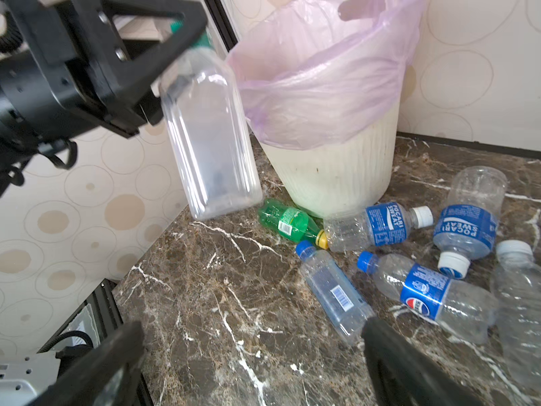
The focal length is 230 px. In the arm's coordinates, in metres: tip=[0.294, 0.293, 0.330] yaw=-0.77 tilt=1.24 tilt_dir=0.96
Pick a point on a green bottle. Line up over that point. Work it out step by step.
Green bottle: pixel (286, 221)
Spot straight below the gripper: (348, 393)
Gap right in the image ≈ -0.039 m
Gap up in the image ≈ 0.243 m
Image right, in the arm's axes = (cos(yaw), sin(yaw)) = (cos(-0.77), sin(-0.77)) = (0.718, -0.696)
Image up, in the arm's axes = (-sin(yaw), cos(yaw)) = (0.696, 0.718)
Move = gap right × image right + gap up × image up = -0.039 × (0.718, -0.696) + 0.243 × (0.696, 0.718) = (0.141, 0.202) m
Target = tip + move = (0.294, 0.293) + (0.141, 0.202) = (0.435, 0.495) m
Length of the move = √(0.141² + 0.202²) = 0.246 m
Lined up before the move (within 0.02 m)? 0.246 ≥ 0.02, so no
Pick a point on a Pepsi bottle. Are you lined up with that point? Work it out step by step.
Pepsi bottle: pixel (428, 295)
Spot straight below the gripper: (348, 393)
Gap right in the image ≈ 0.127 m
Gap up in the image ≈ 0.081 m
Image right, in the arm's axes = (cos(yaw), sin(yaw)) = (cos(-0.77), sin(-0.77)) = (0.718, -0.696)
Image up, in the arm's axes = (-sin(yaw), cos(yaw)) = (0.696, 0.718)
Move = gap right × image right + gap up × image up = 0.127 × (0.718, -0.696) + 0.081 × (0.696, 0.718) = (0.148, -0.030) m
Target = tip + move = (0.294, 0.293) + (0.148, -0.030) = (0.442, 0.263) m
Length of the move = √(0.148² + (-0.030)²) = 0.151 m
Lined up (within 0.02 m)? 0.151 ≥ 0.02, so no
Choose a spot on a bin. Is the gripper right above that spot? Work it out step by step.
Bin: pixel (333, 172)
Spot straight below the gripper: (348, 393)
Gap right in the image ≈ 0.062 m (measured in the arm's xy plane; from this camera angle, the point appears left of the landing spot)
Gap up in the image ≈ 0.242 m
Image right, in the arm's axes = (cos(yaw), sin(yaw)) = (cos(-0.77), sin(-0.77)) = (0.718, -0.696)
Image up, in the arm's axes = (-sin(yaw), cos(yaw)) = (0.696, 0.718)
Move = gap right × image right + gap up × image up = 0.062 × (0.718, -0.696) + 0.242 × (0.696, 0.718) = (0.213, 0.131) m
Target = tip + move = (0.294, 0.293) + (0.213, 0.131) = (0.507, 0.424) m
Length of the move = √(0.213² + 0.131²) = 0.250 m
Lined up (within 0.02 m)? 0.250 ≥ 0.02, so no
